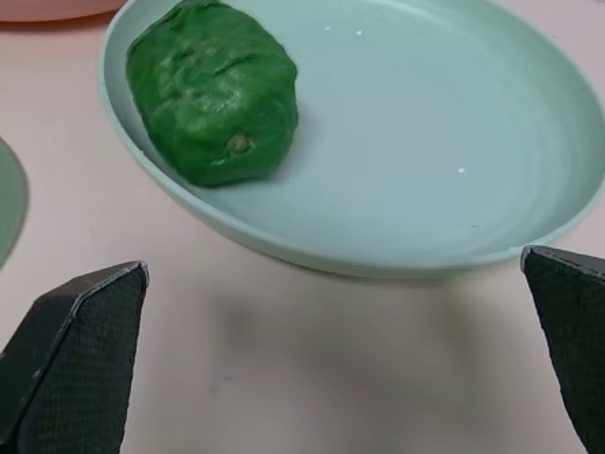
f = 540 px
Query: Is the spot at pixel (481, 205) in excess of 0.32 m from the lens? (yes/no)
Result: No.
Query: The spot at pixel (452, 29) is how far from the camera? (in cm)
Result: 27.0
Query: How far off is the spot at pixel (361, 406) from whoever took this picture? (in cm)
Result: 14.4
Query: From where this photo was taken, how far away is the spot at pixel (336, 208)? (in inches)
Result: 7.4
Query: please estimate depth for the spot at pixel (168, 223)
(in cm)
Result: 17.5
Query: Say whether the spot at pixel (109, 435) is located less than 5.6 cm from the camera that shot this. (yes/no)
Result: No.
